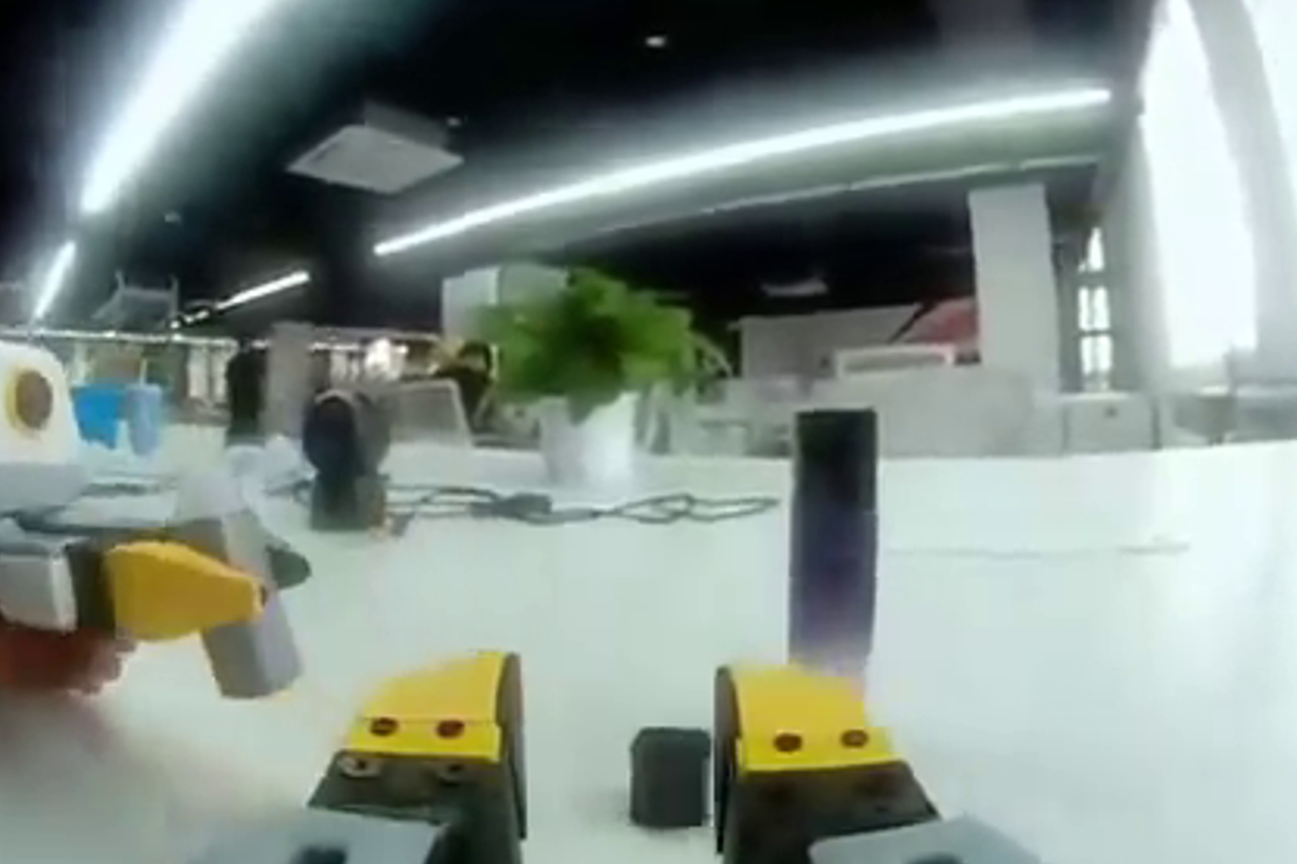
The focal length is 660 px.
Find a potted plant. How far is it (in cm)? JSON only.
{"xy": [590, 344], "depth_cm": 91.7}
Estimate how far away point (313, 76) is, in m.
3.02
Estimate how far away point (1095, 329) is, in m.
4.48
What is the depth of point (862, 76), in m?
3.36
